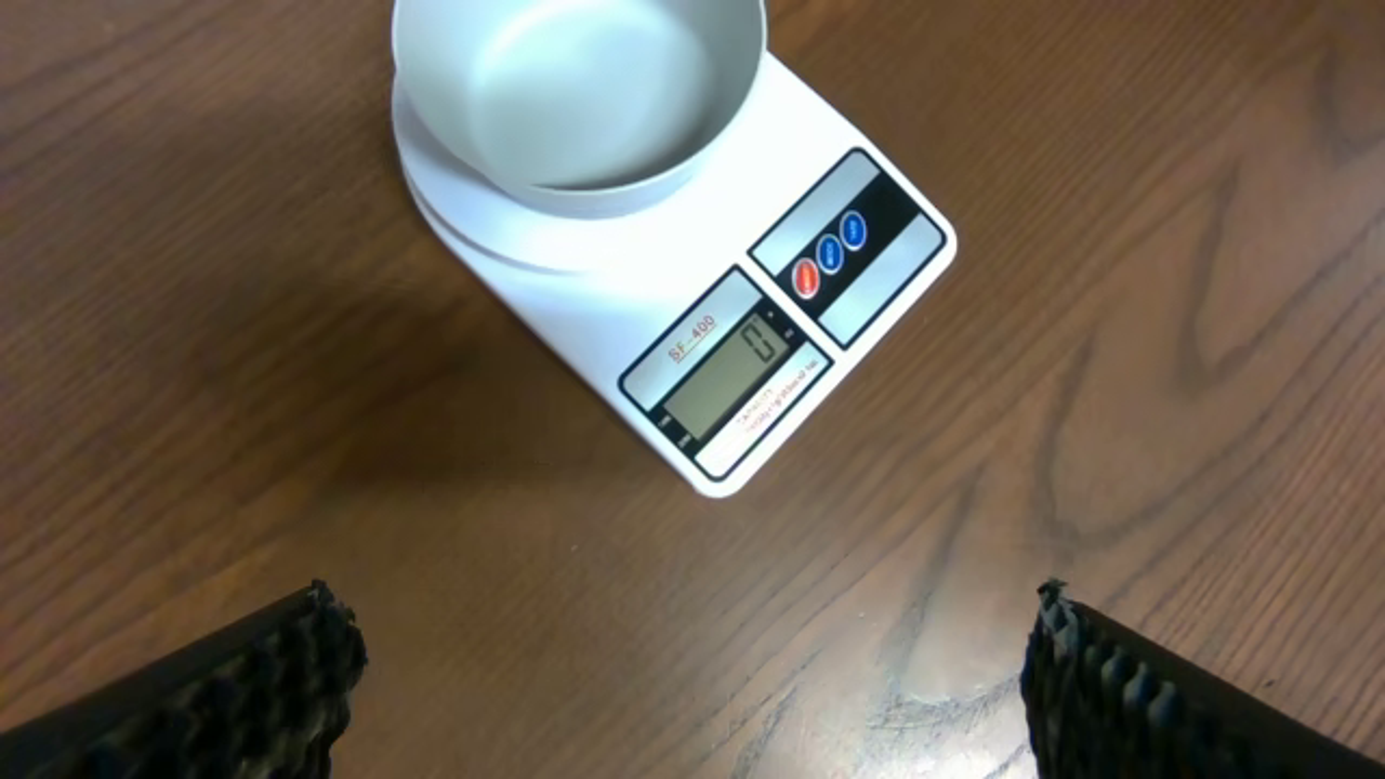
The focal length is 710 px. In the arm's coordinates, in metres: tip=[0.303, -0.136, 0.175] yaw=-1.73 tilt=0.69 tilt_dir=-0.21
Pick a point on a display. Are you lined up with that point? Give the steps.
Display: pixel (752, 349)
Spot straight below the gripper: (677, 583)
Offset right in the image ~ 0.027 m
Offset up in the image ~ 0.088 m
Image right, in the arm's axes = (cos(yaw), sin(yaw)) = (cos(-1.73), sin(-1.73)) = (-0.159, -0.987)
Image up, in the arm's axes = (-sin(yaw), cos(yaw)) = (0.987, -0.159)
Move = offset right * image right + offset up * image up = 0.027 * (-0.159, -0.987) + 0.088 * (0.987, -0.159) = (0.083, -0.041) m
Goal = tip + move = (0.303, -0.136) + (0.083, -0.041) = (0.386, -0.177) m
Distance to move = sqrt(0.083**2 + (-0.041)**2) = 0.093 m
Lined up (within 0.02 m)? 0.093 >= 0.02, so no
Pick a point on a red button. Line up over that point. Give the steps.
Red button: pixel (806, 269)
Spot straight below the gripper: (677, 583)
Offset right in the image ~ 0.049 m
Offset up in the image ~ 0.121 m
Image right, in the arm's axes = (cos(yaw), sin(yaw)) = (cos(-1.73), sin(-1.73)) = (-0.159, -0.987)
Image up, in the arm's axes = (-sin(yaw), cos(yaw)) = (0.987, -0.159)
Move = offset right * image right + offset up * image up = 0.049 * (-0.159, -0.987) + 0.121 * (0.987, -0.159) = (0.112, -0.068) m
Goal = tip + move = (0.303, -0.136) + (0.112, -0.068) = (0.415, -0.204) m
Distance to move = sqrt(0.112**2 + (-0.068)**2) = 0.131 m
Lined up before the move (within 0.02 m)? 0.131 >= 0.02, so no
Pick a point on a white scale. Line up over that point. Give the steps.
White scale: pixel (715, 301)
Spot straight below the gripper: (677, 583)
Offset right in the image ~ 0.012 m
Offset up in the image ~ 0.106 m
Image right, in the arm's axes = (cos(yaw), sin(yaw)) = (cos(-1.73), sin(-1.73)) = (-0.159, -0.987)
Image up, in the arm's axes = (-sin(yaw), cos(yaw)) = (0.987, -0.159)
Move = offset right * image right + offset up * image up = 0.012 * (-0.159, -0.987) + 0.106 * (0.987, -0.159) = (0.103, -0.029) m
Goal = tip + move = (0.303, -0.136) + (0.103, -0.029) = (0.406, -0.165) m
Distance to move = sqrt(0.103**2 + (-0.029)**2) = 0.107 m
Lined up before the move (within 0.02 m)? 0.107 >= 0.02, so no
